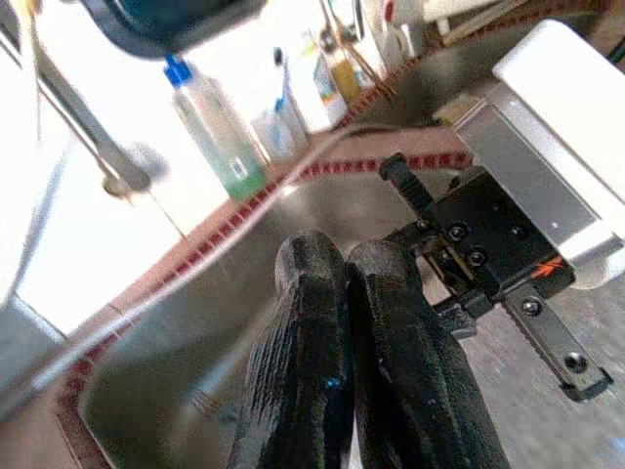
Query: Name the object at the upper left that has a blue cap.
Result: It is a clear plastic bottle with some green liquid at the bottom.
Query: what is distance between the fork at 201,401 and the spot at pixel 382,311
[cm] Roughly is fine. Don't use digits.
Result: forty-eight centimetres
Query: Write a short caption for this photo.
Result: Robot gripper over a metal kitchen sink
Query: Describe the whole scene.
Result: A black two-fingered gripper reaches over a metal sink edged with dark red tiles, seen at a tilt. Bottles and other items stand along the back of the sink against a white tiled wall. A pale cable runs across the view, and a fork lies in the basin.
